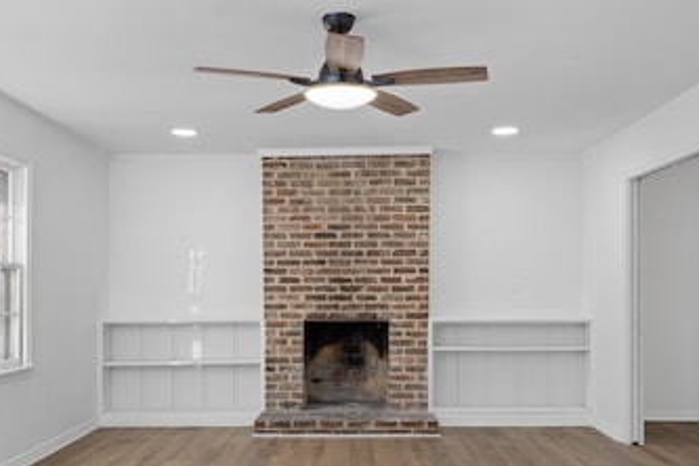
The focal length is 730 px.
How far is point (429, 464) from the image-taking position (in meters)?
4.92

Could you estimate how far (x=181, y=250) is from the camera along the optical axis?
6566 millimetres

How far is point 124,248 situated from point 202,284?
2.52 feet

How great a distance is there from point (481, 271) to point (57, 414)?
3.74 meters

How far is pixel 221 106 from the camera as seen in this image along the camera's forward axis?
4899mm

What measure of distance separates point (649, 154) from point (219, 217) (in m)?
3.58

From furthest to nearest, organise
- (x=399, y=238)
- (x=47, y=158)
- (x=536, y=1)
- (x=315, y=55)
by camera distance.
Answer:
(x=399, y=238) → (x=47, y=158) → (x=315, y=55) → (x=536, y=1)

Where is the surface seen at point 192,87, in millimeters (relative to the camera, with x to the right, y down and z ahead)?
(-944, -862, 4455)

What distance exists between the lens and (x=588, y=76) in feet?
14.2

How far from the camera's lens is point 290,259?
6340 mm

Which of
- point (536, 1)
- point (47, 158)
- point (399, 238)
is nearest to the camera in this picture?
point (536, 1)

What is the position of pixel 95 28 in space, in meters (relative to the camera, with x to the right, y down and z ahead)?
(-1.18, -0.94, 3.49)

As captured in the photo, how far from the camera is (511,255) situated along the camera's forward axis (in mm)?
6605

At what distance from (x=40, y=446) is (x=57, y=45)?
2.89m

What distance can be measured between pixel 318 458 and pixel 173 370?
1899 mm

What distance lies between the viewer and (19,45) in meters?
3.72

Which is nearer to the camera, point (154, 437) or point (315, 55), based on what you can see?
point (315, 55)

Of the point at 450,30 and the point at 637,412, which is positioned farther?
the point at 637,412

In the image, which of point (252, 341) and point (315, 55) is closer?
point (315, 55)

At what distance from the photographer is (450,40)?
3684 millimetres

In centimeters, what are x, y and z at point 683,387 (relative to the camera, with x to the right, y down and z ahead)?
(301, 140, 650)

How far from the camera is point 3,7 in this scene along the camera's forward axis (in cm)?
324

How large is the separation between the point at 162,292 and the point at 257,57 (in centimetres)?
322
